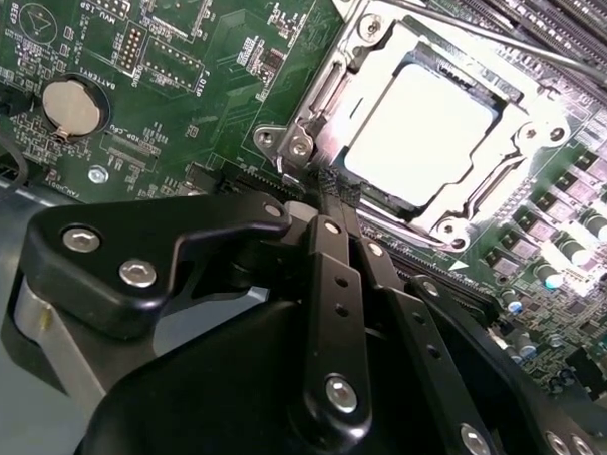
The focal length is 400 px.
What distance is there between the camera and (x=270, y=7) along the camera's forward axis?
12.8cm

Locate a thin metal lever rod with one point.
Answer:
[501, 39]

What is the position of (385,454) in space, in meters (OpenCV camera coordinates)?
(0.013, 0.037, 0.064)

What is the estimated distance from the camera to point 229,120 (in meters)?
0.147

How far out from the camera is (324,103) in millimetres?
138

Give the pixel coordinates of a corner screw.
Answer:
(300, 144)

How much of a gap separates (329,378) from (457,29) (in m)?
0.120

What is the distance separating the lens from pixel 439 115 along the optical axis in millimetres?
138

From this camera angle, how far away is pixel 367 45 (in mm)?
129

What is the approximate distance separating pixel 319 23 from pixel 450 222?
0.090 metres

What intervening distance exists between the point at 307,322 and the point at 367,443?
2.3cm

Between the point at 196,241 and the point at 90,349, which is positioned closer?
the point at 90,349

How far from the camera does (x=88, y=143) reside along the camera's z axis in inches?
5.99

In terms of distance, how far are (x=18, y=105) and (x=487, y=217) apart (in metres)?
0.184

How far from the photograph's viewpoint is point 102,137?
0.151m

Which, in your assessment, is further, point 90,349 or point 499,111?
point 499,111

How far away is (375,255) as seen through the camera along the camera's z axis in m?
0.121

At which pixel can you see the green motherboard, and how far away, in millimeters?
(211,78), 140 millimeters

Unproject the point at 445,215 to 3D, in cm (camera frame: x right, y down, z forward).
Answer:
(5.8, -0.5, 16.2)

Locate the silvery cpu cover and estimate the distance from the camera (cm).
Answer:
[365,61], 13.0 cm

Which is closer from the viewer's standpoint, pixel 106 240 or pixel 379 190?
pixel 106 240
